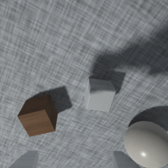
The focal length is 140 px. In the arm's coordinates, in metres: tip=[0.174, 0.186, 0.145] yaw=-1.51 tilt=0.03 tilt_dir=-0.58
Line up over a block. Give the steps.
Block: pixel (99, 94)
Spot straight below the gripper: (74, 96)
Offset right in the image ≈ 0.031 m
Offset up in the image ≈ 0.022 m
Image right, in the arm's axes = (cos(yaw), sin(yaw)) = (cos(-1.51), sin(-1.51)) = (0.061, -0.998)
Image up, in the arm's axes = (-sin(yaw), cos(yaw)) = (0.998, 0.061)
Move = offset right × image right + offset up × image up = 0.031 × (0.061, -0.998) + 0.022 × (0.998, 0.061) = (0.024, -0.030) m
Target = tip + move = (0.174, 0.186) + (0.024, -0.030) = (0.198, 0.156) m
Distance to move = √(0.024² + (-0.030)²) = 0.038 m
Lined up to begin with (within 0.02 m)? 0.038 ≥ 0.02, so no
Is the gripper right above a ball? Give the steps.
Ball: pixel (148, 144)
Spot straight below the gripper: (74, 96)
Offset right in the image ≈ 0.100 m
Offset up in the image ≈ -0.043 m
Image right, in the arm's axes = (cos(yaw), sin(yaw)) = (cos(-1.51), sin(-1.51)) = (0.061, -0.998)
Image up, in the arm's axes = (-sin(yaw), cos(yaw)) = (0.998, 0.061)
Move = offset right × image right + offset up × image up = 0.100 × (0.061, -0.998) + (-0.043) × (0.998, 0.061) = (-0.037, -0.102) m
Target = tip + move = (0.174, 0.186) + (-0.037, -0.102) = (0.137, 0.084) m
Distance to move = √((-0.037)² + (-0.102)²) = 0.109 m
Lined up (within 0.02 m)? 0.109 ≥ 0.02, so no
